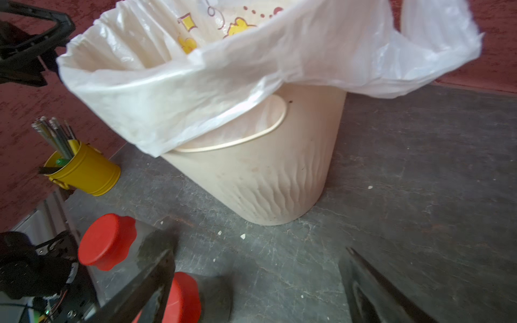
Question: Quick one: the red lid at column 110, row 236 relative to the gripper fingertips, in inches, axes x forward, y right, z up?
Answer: (6.0, -7.8, -1.9)

